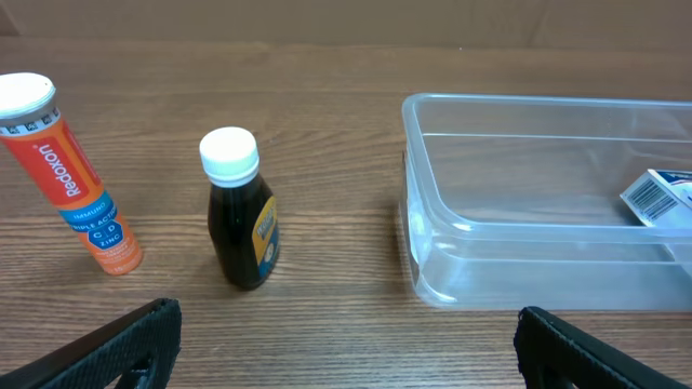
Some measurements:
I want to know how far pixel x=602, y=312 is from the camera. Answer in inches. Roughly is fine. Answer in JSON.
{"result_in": 10}
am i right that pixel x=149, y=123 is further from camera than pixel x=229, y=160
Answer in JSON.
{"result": true}
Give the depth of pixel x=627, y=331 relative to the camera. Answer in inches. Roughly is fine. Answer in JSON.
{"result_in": 9}
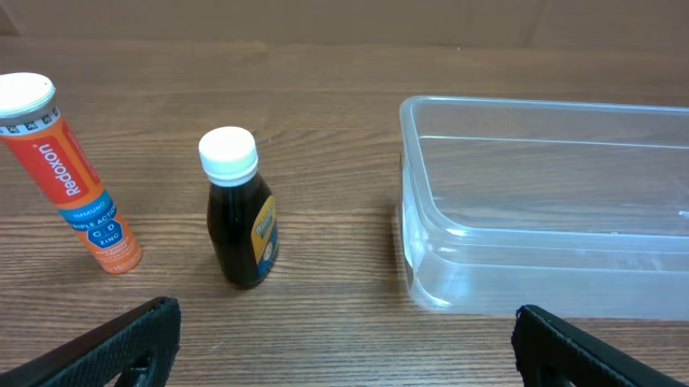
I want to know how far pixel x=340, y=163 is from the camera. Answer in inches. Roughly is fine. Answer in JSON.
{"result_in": 14}
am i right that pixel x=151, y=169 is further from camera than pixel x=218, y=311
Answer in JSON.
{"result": true}
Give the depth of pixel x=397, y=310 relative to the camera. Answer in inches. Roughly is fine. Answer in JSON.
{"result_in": 10}
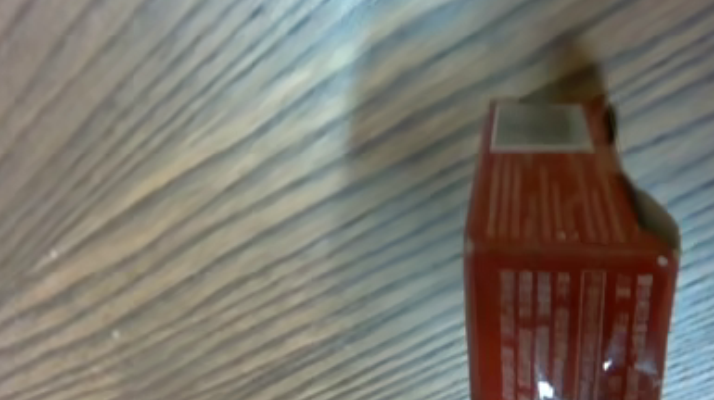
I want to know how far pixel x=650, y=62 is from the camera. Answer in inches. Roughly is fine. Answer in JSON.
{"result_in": 5}
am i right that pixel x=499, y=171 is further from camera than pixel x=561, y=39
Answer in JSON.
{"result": false}
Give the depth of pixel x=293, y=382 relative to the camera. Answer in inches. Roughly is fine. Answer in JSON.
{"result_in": 8}
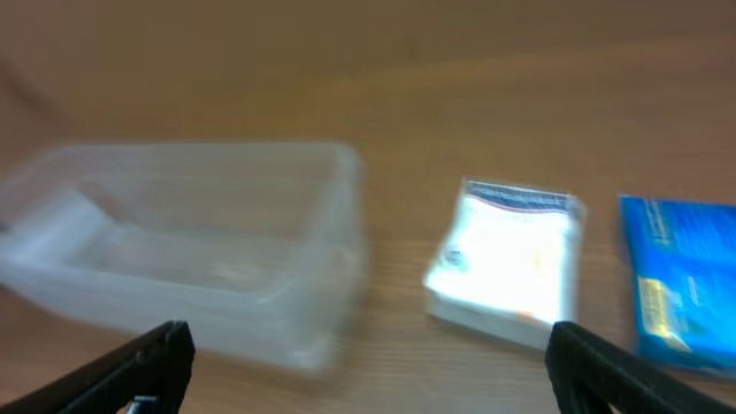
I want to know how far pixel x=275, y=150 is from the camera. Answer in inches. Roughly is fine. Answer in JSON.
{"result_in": 11}
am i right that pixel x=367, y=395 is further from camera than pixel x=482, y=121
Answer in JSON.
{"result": false}
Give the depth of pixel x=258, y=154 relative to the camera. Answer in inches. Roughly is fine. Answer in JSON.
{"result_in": 12}
